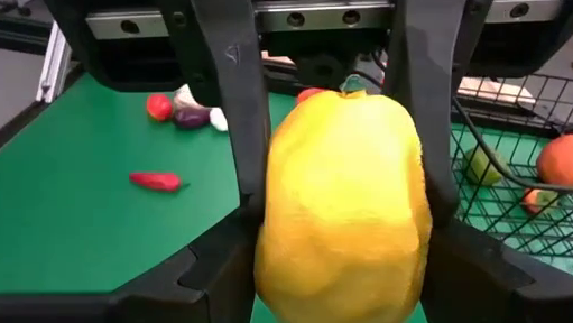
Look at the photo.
I need the actual distance from the spot at pixel (218, 71) to the spot at pixel (262, 246), not the on-screen one. Give it in m.
Answer: 0.047 m
How far away from the viewer does the spot at pixel (164, 75) sit in m?
Answer: 0.156 m
Give the depth of the spot at pixel (218, 71) relative to the camera. Give it in m.
Answer: 0.098 m
Please estimate how far the spot at pixel (463, 305) lies from the spot at pixel (67, 65). Give it in m.
Answer: 0.548 m
What's the depth to the spot at pixel (262, 246) in m?
Answer: 0.088 m
